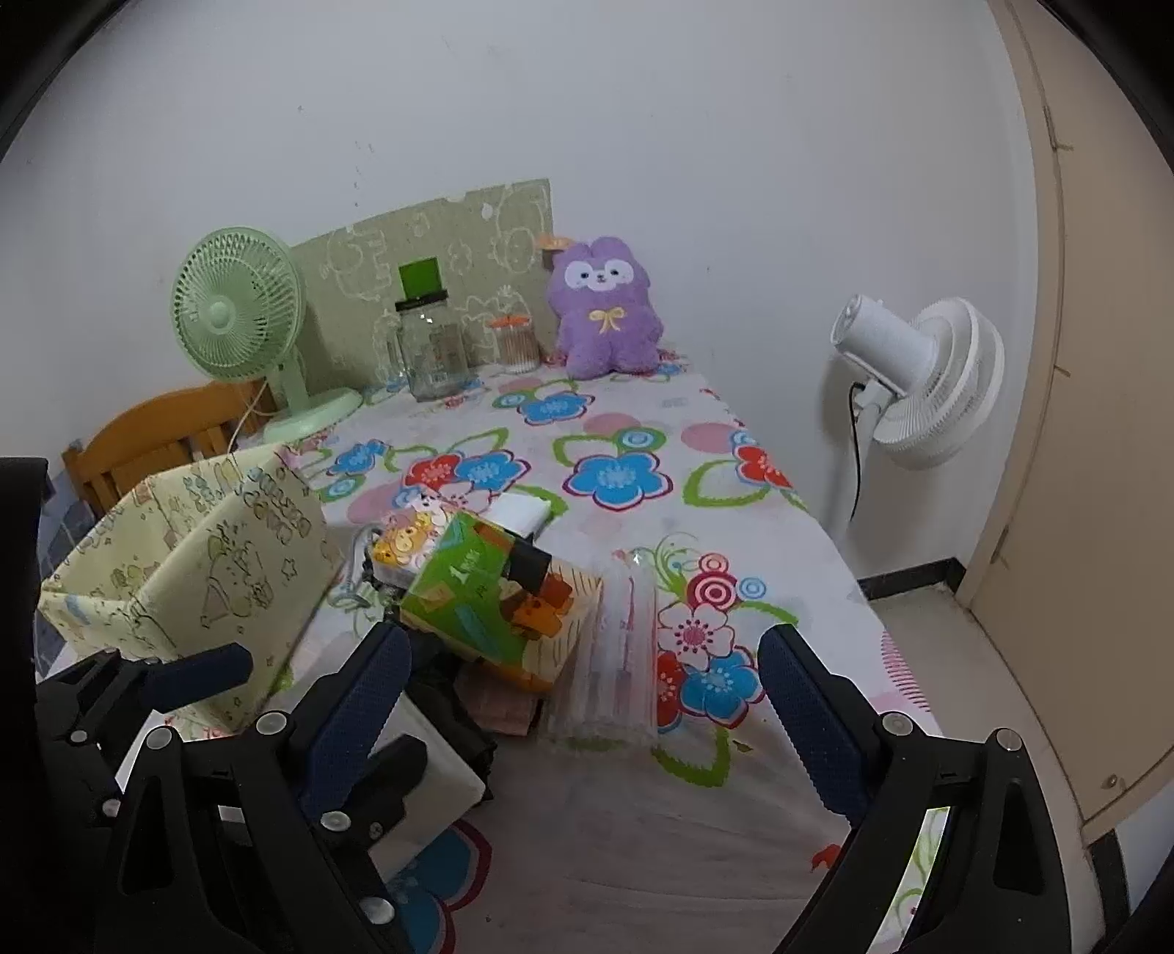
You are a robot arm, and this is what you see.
Q: In a copy of this image mirrored left-to-right, is the green fan at column 238, row 293 to the left or right of the white floor fan at column 935, row 369?
A: right
Q: Suppose the photo fades out column by column, beginning on the right. Is the green fan at column 238, row 293 gone before the middle of the picture?
A: no
Q: To slide the white floor fan at column 935, row 369 to the nearest side edge of the photo, which way should it move, right or left?
A: right
